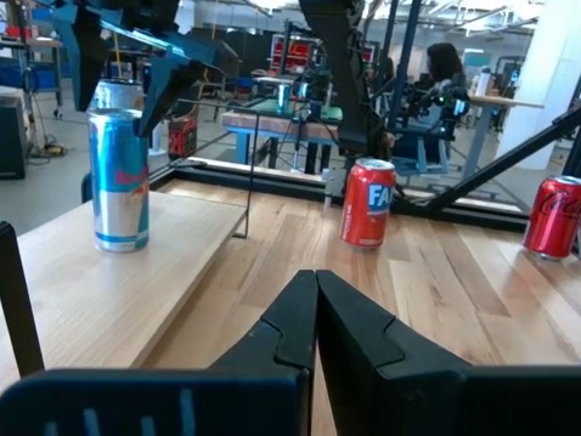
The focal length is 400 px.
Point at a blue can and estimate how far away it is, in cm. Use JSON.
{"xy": [120, 160], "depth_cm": 37.1}
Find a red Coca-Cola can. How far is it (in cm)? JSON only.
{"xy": [563, 192], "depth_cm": 58.1}
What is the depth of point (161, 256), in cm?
40.4
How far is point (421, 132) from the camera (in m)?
2.327
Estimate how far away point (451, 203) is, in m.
0.759
